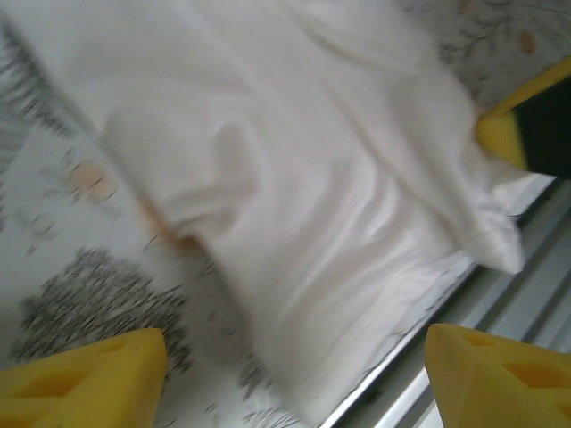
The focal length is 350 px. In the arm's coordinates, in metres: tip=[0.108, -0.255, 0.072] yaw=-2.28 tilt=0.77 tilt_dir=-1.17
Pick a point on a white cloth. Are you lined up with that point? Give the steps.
White cloth: pixel (294, 131)
Going straight down, the gripper lands at: (238, 324)
Gap right in the picture ≈ 0.026 m
Gap up in the picture ≈ 0.092 m
Picture right, in the arm's axes = (cos(yaw), sin(yaw)) = (cos(-2.28), sin(-2.28)) = (-0.651, -0.759)
Picture up, in the arm's axes = (-sin(yaw), cos(yaw)) = (0.759, -0.651)
Move = gap right × picture right + gap up × picture up = 0.026 × (-0.651, -0.759) + 0.092 × (0.759, -0.651) = (0.053, -0.080) m
New position = tip + move = (0.108, -0.255) + (0.053, -0.080) = (0.161, -0.335) m
Length of the move = √(0.053² + (-0.080)²) = 0.096 m
Lined up (within 0.02 m)? 0.096 ≥ 0.02, so no
